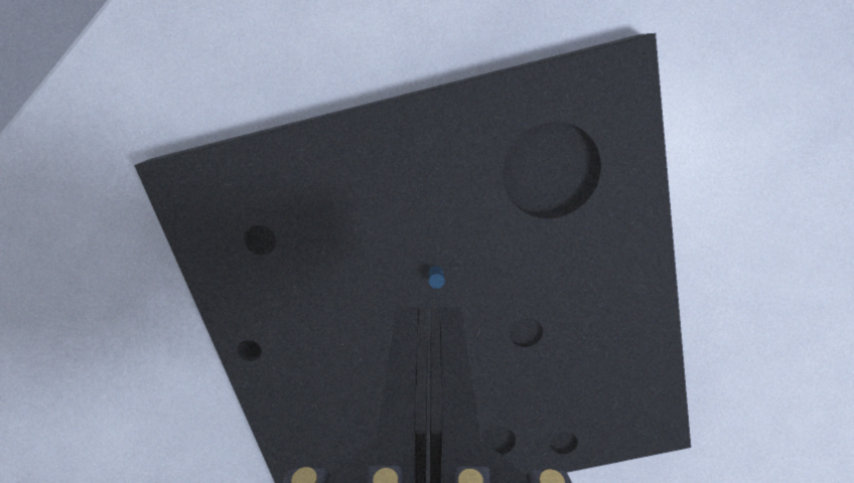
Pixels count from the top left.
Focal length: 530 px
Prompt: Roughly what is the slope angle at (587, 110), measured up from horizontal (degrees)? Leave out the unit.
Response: 0

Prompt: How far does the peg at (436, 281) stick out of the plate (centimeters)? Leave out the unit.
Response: 0.9

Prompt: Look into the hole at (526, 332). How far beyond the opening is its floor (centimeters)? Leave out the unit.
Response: 0.3

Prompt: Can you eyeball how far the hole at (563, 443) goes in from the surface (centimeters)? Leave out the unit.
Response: 0.4

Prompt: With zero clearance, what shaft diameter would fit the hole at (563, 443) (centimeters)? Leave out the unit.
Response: 1.3

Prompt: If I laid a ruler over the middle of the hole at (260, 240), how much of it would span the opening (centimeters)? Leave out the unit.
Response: 1.3

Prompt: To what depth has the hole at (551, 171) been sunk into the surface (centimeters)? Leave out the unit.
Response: 0.7

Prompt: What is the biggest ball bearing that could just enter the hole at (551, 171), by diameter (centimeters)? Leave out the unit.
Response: 3.9

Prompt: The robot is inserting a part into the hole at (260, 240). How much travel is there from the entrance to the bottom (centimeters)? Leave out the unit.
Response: 0.7

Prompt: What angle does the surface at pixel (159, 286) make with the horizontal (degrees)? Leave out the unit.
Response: 0

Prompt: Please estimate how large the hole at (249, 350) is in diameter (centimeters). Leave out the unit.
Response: 1.1

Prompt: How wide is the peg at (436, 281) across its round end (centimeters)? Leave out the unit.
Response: 0.6

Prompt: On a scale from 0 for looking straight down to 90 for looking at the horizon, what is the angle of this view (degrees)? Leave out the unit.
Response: 20

